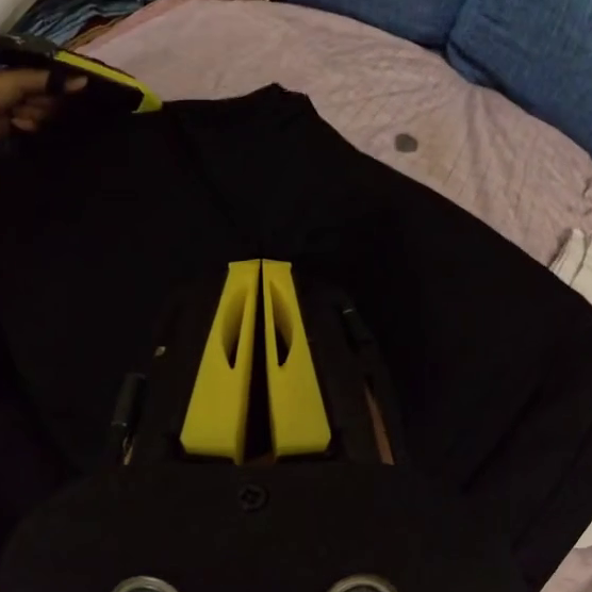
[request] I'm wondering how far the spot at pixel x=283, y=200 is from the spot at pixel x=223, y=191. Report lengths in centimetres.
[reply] In the real scene, the spot at pixel x=223, y=191 and the spot at pixel x=283, y=200 are separated by 8.3 cm, point to point.
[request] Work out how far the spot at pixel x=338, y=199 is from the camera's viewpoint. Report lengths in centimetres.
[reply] The spot at pixel x=338, y=199 is at a depth of 35.8 cm.
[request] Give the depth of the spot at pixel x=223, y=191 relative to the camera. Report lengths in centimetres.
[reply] The depth of the spot at pixel x=223, y=191 is 37.1 cm.
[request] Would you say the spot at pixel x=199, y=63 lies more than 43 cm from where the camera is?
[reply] yes
